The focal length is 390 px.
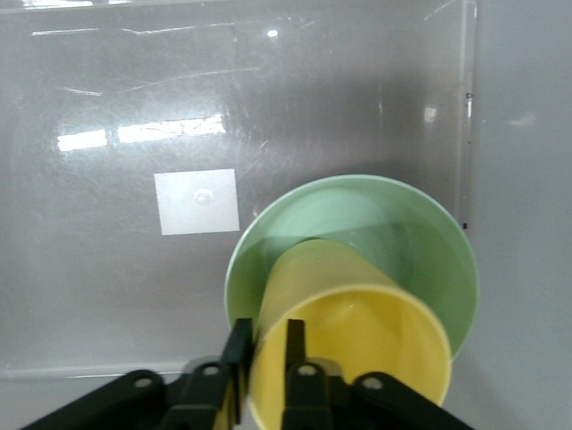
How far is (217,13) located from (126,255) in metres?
0.142

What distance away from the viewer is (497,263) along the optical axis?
19.4 cm

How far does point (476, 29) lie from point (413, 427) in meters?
0.191

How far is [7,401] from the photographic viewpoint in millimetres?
233

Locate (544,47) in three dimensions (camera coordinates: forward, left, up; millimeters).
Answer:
(149, -102, 66)

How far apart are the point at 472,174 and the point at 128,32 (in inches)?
7.83

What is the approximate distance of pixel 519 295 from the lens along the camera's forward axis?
0.176m

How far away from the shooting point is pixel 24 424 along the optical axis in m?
0.216

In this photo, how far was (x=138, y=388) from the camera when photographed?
0.355 ft

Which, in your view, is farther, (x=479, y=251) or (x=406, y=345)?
(x=479, y=251)

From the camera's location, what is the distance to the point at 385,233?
220 millimetres

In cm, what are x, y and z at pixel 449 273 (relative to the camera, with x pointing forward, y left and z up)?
(19.5, -8.3, -3.0)

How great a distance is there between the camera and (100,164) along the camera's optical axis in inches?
8.45

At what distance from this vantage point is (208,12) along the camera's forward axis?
0.641 feet

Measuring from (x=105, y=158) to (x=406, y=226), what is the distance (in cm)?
17.1

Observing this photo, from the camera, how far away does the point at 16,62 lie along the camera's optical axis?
202mm

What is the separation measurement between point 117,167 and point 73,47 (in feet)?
0.212

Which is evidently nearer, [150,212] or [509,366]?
[509,366]

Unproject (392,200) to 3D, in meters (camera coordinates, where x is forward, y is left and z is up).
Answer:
(0.203, -0.056, 0.008)

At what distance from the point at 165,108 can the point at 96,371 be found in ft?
0.556

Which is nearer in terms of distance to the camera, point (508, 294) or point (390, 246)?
point (508, 294)
